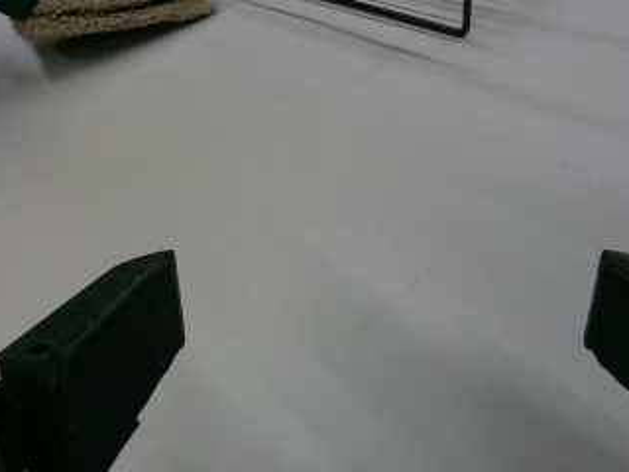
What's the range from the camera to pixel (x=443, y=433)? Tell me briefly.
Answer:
Approximately 0.118 m.
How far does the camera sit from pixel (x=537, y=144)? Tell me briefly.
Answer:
0.175 m, roughly.
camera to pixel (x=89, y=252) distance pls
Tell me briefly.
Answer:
0.195 m.
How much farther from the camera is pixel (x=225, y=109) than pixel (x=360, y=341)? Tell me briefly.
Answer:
0.100 m more distance.
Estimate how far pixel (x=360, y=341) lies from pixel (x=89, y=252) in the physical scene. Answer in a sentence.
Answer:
That's roughly 0.130 m.
